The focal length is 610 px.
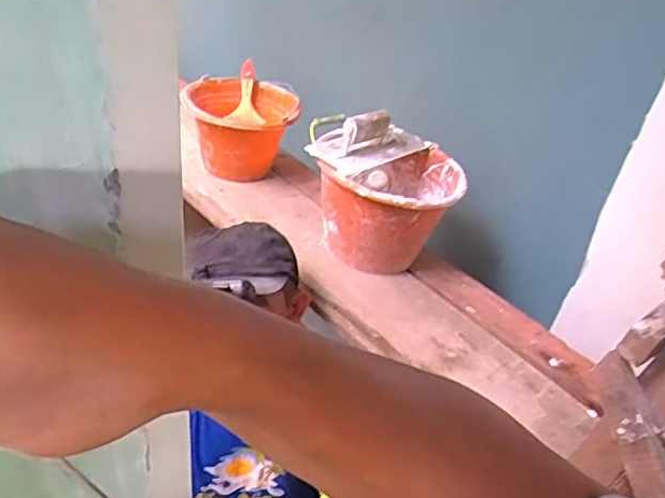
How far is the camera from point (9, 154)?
23.5 centimetres

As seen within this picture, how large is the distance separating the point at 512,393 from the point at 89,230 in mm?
860

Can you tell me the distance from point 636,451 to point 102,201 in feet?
2.100

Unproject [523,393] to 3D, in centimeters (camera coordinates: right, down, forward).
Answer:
(31.0, 23.4, 99.6)

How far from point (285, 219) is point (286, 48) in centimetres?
102.6

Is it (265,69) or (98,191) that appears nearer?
(98,191)

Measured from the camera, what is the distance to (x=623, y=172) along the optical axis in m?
1.089

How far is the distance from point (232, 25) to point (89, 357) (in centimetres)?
212.6

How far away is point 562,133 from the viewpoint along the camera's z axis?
1.242 metres

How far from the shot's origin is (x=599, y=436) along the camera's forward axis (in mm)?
716

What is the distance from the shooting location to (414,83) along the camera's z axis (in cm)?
168.3

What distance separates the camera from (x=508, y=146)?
142.9cm

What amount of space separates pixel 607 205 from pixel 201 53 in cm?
157.8

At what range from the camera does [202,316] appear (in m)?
0.214

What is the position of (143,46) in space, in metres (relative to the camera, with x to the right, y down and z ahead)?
(-0.075, -0.080, 0.242)

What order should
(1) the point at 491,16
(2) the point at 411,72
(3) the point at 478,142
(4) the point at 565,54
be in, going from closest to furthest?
(4) the point at 565,54 → (1) the point at 491,16 → (3) the point at 478,142 → (2) the point at 411,72

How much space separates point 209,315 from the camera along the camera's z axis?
217 millimetres

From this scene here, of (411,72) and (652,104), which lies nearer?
(652,104)

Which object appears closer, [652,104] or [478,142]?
[652,104]

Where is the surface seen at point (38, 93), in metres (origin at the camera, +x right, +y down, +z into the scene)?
(-0.110, -0.058, 0.228)

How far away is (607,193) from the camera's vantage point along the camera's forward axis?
1.132 metres

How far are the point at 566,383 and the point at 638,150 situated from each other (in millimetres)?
416

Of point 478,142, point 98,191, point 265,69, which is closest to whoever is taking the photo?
point 98,191
